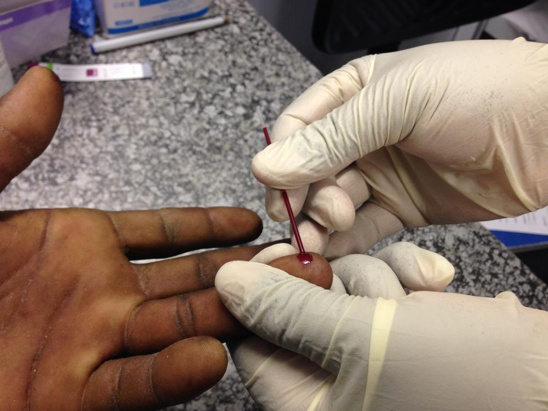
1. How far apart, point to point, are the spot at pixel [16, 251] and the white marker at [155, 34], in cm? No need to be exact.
30
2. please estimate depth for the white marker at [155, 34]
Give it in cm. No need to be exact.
62
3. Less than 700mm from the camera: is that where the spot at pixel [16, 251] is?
yes
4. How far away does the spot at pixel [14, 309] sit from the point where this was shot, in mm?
386
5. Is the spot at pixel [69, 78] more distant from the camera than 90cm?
no
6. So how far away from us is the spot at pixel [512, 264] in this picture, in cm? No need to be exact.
54
